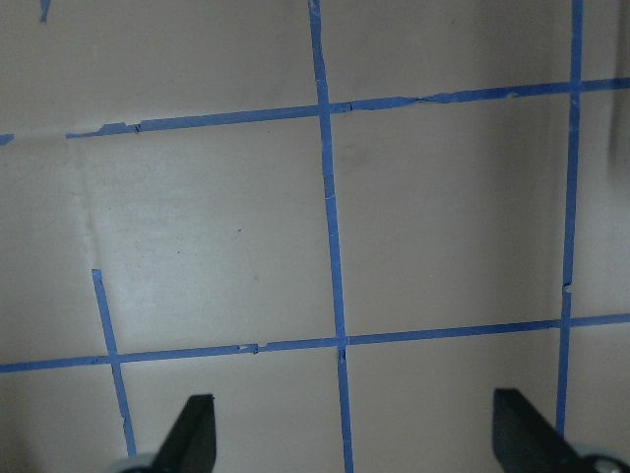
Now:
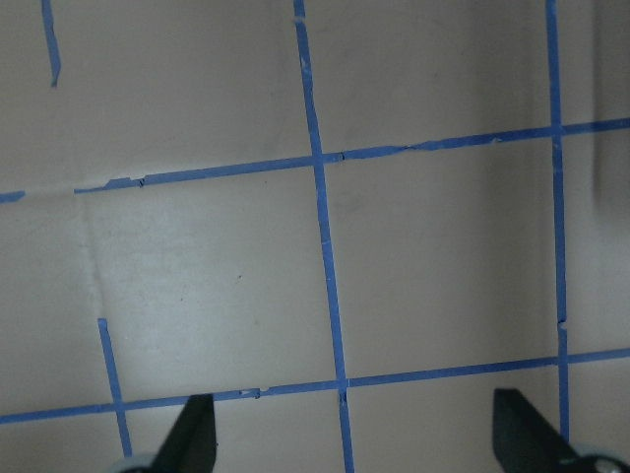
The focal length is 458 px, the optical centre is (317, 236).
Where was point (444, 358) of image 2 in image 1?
[445, 318]
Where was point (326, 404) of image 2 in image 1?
[324, 361]
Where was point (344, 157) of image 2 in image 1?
[351, 107]
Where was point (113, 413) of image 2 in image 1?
[108, 365]
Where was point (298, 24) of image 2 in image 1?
out of view
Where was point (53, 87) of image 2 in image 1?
[42, 22]
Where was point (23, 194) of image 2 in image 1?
[11, 138]
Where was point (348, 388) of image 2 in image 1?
[348, 346]
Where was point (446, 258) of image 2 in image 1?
[453, 217]
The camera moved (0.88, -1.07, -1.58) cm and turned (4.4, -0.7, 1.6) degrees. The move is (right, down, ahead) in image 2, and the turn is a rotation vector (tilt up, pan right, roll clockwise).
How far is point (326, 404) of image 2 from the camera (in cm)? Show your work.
Match in image 1: (324, 361)
Lens distortion: small
Without the rotation = (324, 361) rotated by (-4.4, 0.7, -1.6) degrees = (334, 399)
Shift in x = 334 − 326 = 8 px, too small to triangulate
Depth ≈ 50.0 cm
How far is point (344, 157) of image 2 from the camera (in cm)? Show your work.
Match in image 1: (351, 107)
Lens distortion: small
Without the rotation = (351, 107) rotated by (-4.4, 0.7, -1.6) degrees = (353, 143)
Shift in y = 143 − 157 = -14 px
Pixels from centre = 143 − 236 = -93 px
Depth = (focal length × move down − pixels from centre × move ahead) ÷ shift = (458 × (-1.07) − (-93) × (-1.58)) ÷ (-14) = (-490.06 − 146.94) ÷ (-14) = -637 ÷ (-14) = 45.5 cm
